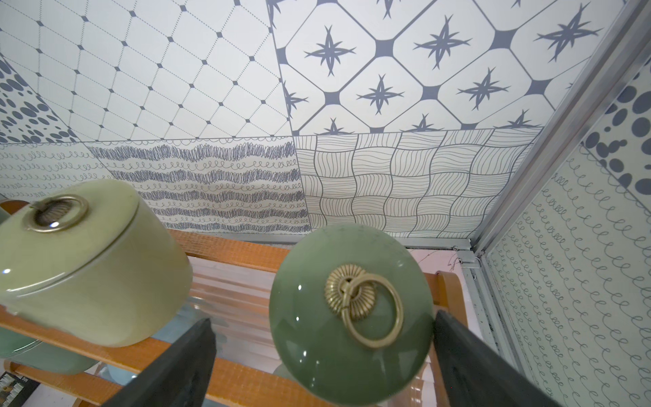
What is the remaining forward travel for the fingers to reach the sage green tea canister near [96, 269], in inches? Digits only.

1.2

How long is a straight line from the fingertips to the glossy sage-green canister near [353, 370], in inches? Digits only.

0.7

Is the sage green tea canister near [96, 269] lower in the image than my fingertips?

no

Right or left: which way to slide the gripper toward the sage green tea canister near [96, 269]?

left

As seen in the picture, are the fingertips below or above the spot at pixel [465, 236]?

below

